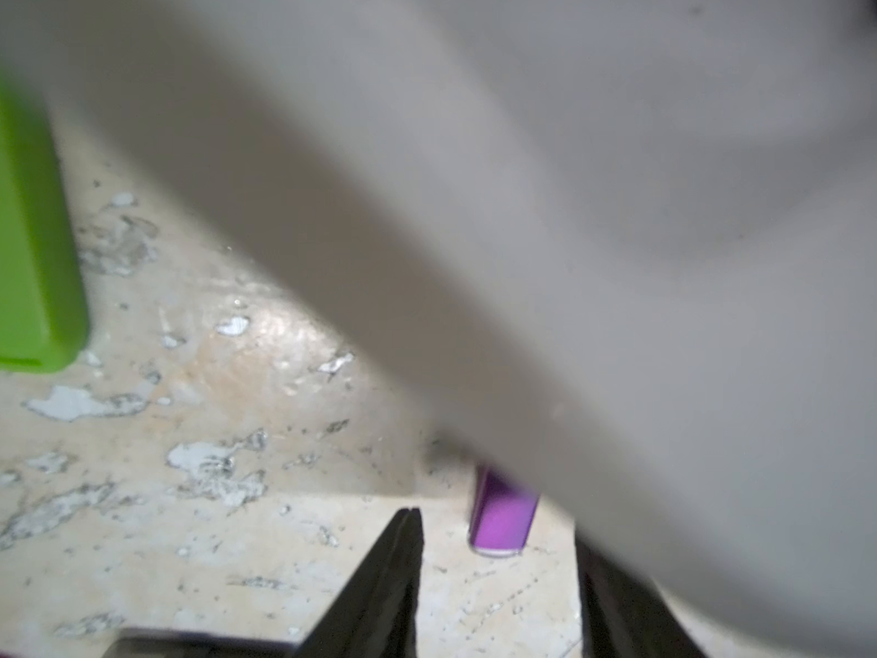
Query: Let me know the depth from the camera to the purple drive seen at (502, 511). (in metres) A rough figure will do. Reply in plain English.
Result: In this image, the depth of the purple drive seen at (502, 511) is roughly 0.10 m.
